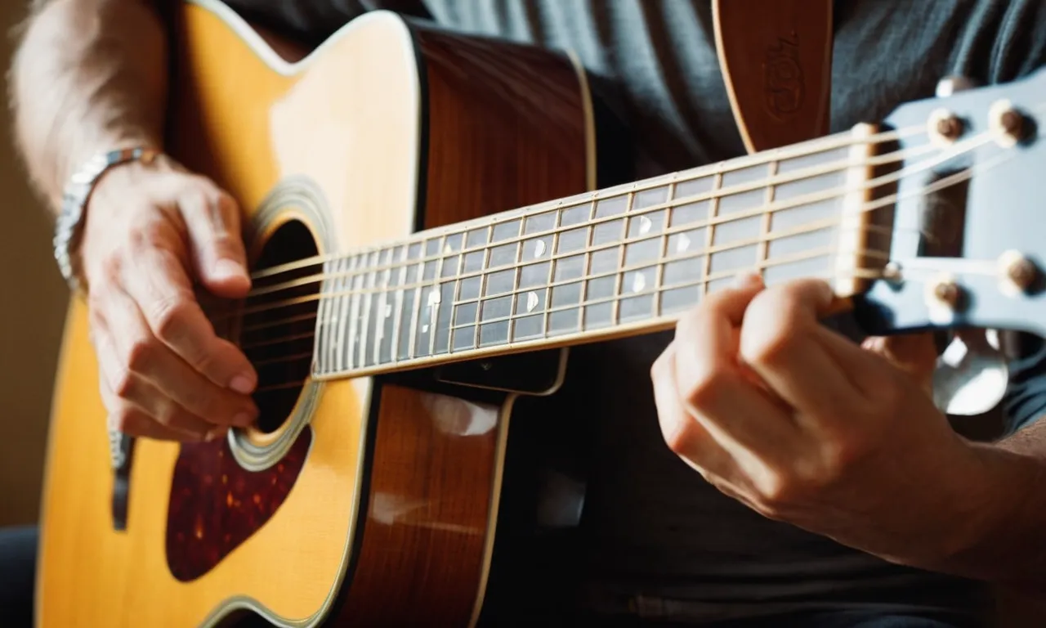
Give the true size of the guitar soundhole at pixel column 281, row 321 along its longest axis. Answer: close to 10.8 cm
